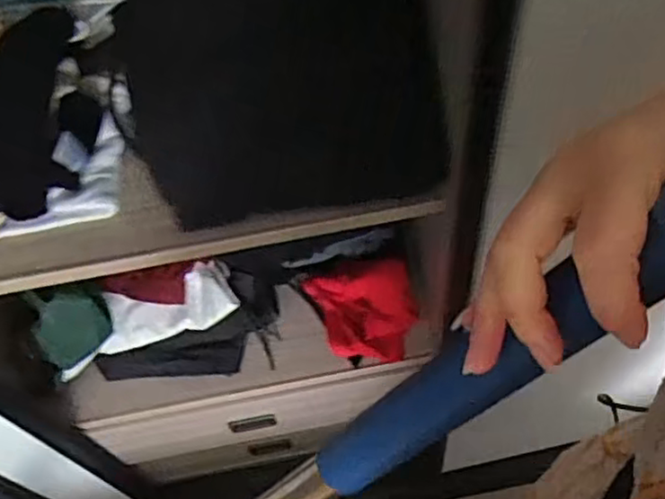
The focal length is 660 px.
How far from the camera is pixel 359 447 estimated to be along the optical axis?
321mm

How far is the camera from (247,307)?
1020mm

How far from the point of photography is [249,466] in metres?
1.251

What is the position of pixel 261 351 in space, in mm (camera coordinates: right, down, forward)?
(-107, 161, 1011)

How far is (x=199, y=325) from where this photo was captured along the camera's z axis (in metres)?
0.993

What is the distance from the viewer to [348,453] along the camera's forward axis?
0.326 metres

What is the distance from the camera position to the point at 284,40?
2.824 ft

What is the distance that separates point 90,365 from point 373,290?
430mm

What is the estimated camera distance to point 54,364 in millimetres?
933

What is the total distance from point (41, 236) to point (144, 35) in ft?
1.103

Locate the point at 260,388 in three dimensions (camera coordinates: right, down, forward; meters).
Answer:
(-0.109, 0.214, 0.992)

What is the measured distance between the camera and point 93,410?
971 millimetres

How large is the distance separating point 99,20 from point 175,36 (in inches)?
4.19

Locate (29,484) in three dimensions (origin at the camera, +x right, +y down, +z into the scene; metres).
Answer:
(-0.461, 0.361, 1.002)

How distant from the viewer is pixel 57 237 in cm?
68.9
